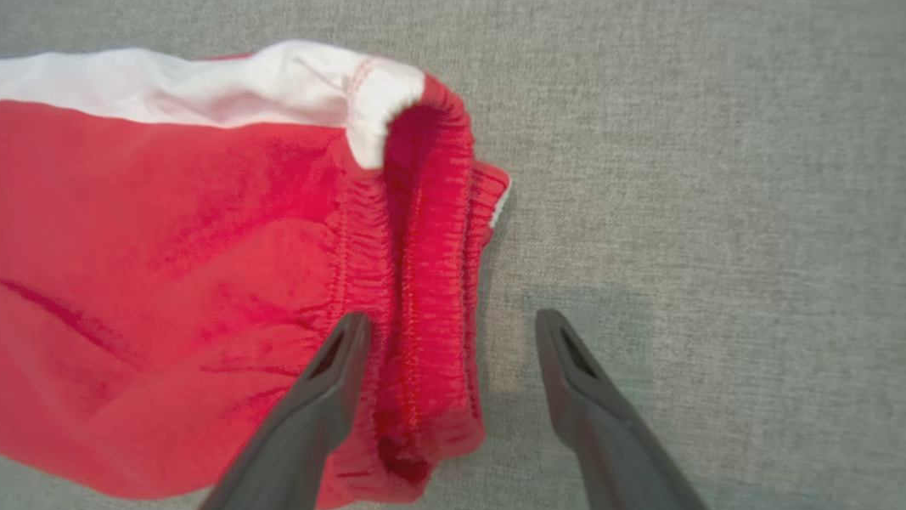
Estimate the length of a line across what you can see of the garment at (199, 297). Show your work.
Physical span ≈ 14.1 cm
Opposite edges: (199, 61), (199, 487)
Span in the image = 487 - 61 = 426 px
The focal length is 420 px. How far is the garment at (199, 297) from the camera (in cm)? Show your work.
Depth = focal length · physical span / span in the image = 420 · 14.1 / 426 = 13.9 cm
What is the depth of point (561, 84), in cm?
13.4
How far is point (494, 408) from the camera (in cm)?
13.3
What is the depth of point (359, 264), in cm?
10.6
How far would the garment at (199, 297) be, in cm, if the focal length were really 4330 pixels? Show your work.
Depth = focal length · physical span / span in the image = 4330 · 14.1 / 426 = 143.3 cm
